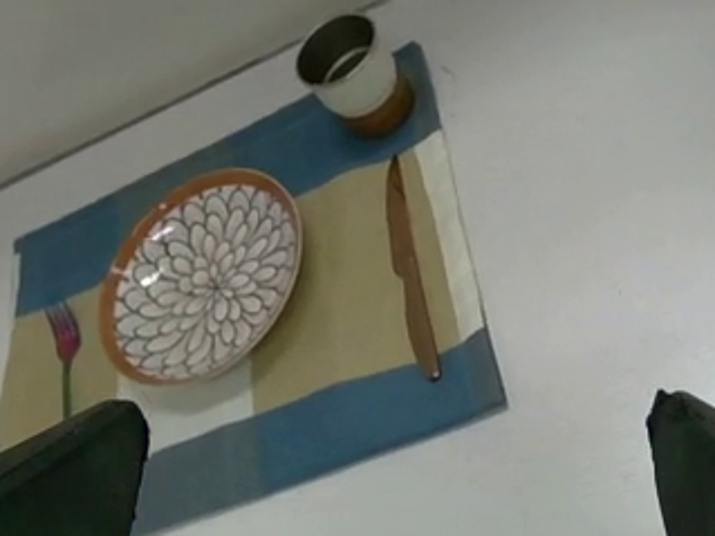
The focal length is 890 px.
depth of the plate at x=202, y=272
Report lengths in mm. 777
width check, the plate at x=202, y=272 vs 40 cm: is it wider no
